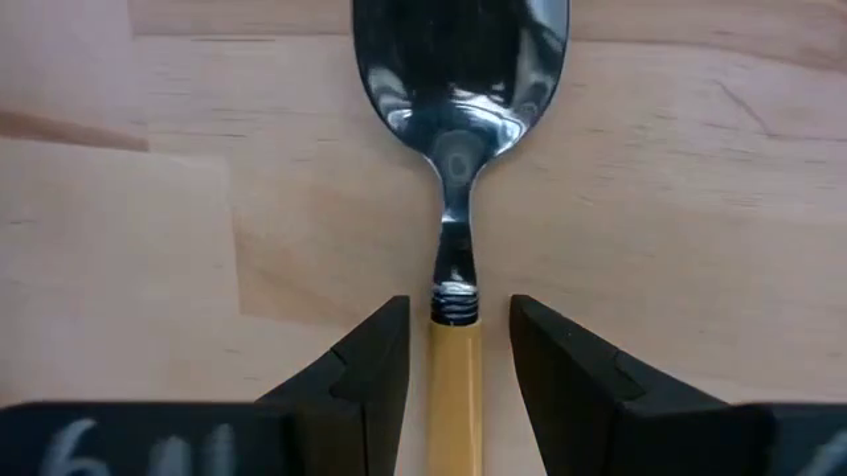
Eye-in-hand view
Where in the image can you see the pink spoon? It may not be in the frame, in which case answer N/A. N/A
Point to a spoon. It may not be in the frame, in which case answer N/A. (x=457, y=158)
